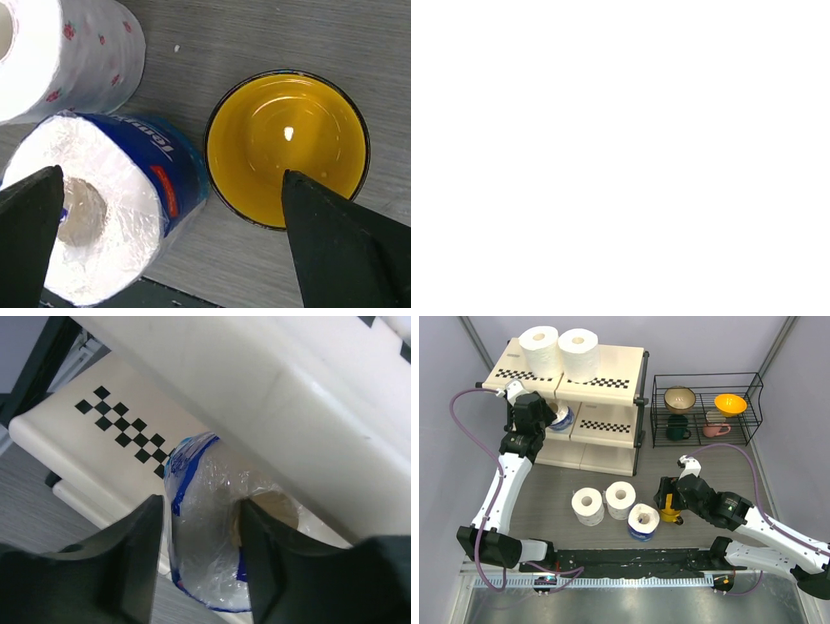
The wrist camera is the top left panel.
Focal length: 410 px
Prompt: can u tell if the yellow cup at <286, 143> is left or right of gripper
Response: From what I can see, right.

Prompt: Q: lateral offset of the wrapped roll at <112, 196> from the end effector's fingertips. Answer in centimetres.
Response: About 3 centimetres to the left, I think.

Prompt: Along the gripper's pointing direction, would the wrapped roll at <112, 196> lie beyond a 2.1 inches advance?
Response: no

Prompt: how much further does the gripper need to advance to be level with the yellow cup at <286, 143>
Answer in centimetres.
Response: About 10 centimetres.

